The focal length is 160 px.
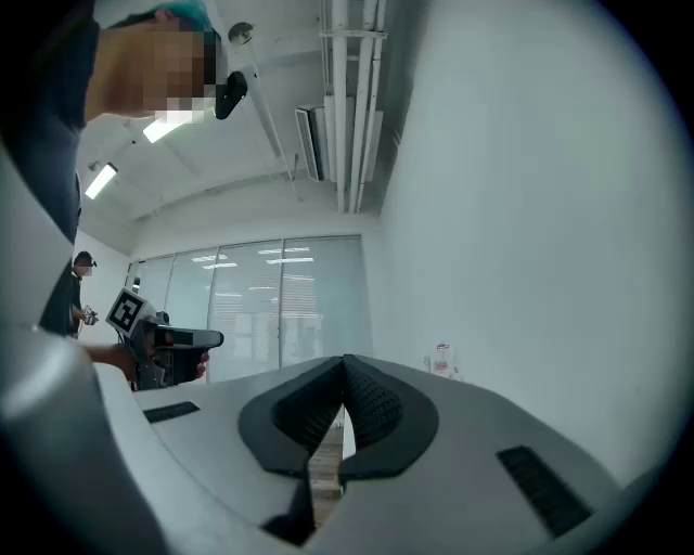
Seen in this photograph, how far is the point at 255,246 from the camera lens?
2.210m

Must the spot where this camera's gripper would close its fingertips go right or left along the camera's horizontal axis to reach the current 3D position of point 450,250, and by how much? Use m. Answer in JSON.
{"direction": "right", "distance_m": 0.574}

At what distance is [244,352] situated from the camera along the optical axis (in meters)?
1.789

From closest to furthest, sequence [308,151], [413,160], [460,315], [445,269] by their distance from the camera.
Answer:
1. [460,315]
2. [445,269]
3. [413,160]
4. [308,151]

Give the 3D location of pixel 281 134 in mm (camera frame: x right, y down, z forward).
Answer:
(-822, -1835, 1681)

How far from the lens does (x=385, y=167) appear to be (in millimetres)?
1824

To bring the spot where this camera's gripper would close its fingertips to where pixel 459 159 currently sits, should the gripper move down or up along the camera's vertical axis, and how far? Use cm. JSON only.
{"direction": "up", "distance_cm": 60.5}

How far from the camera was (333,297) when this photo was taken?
1.999 meters

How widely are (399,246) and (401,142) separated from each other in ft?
3.245

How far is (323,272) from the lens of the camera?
6.867 ft

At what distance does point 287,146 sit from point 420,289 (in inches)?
95.87

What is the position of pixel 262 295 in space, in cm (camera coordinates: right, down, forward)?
(-106.3, 26.9, 200.8)

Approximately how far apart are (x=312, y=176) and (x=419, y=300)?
187.0 cm

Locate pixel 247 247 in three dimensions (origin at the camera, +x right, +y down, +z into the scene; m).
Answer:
(-1.426, -0.402, 2.206)

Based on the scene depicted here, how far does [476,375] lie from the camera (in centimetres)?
54.4

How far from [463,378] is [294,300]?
72.35 inches

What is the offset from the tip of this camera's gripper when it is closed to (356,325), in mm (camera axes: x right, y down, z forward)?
(149, 551, 1782)

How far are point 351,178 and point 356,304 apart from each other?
4.951 feet

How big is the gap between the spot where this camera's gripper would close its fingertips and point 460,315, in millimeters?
854

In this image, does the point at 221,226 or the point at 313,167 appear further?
the point at 221,226

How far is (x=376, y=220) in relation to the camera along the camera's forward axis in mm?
2297

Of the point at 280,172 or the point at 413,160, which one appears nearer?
the point at 413,160

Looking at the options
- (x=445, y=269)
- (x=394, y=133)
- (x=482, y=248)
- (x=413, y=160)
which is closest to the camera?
(x=482, y=248)

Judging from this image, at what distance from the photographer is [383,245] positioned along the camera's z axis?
7.119ft

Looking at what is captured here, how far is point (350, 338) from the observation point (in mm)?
1846

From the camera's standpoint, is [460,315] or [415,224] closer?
[460,315]

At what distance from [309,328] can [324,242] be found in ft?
3.795
